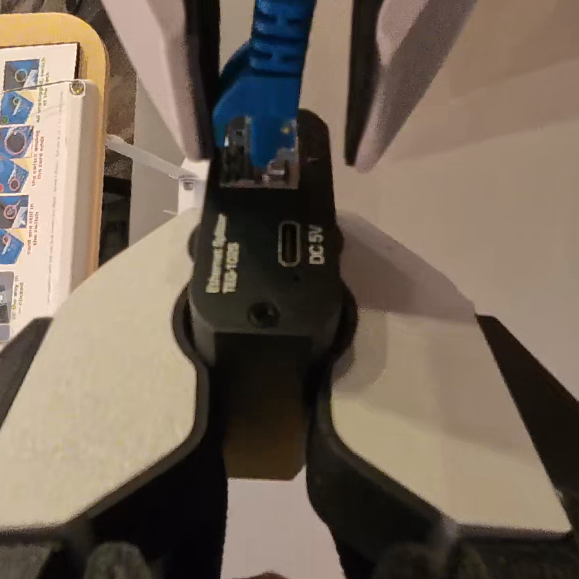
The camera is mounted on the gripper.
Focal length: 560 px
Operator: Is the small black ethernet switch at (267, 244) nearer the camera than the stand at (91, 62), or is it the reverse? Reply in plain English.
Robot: Looks like the small black ethernet switch.
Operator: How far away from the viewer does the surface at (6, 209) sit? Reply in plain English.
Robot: 43.1cm.
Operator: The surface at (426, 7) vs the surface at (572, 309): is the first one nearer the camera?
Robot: Yes.
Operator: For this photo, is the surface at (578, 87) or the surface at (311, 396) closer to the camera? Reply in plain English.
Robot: The surface at (311, 396), it seems.
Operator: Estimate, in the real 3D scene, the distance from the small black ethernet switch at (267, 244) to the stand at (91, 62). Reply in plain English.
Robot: Around 43.1cm, point to point.
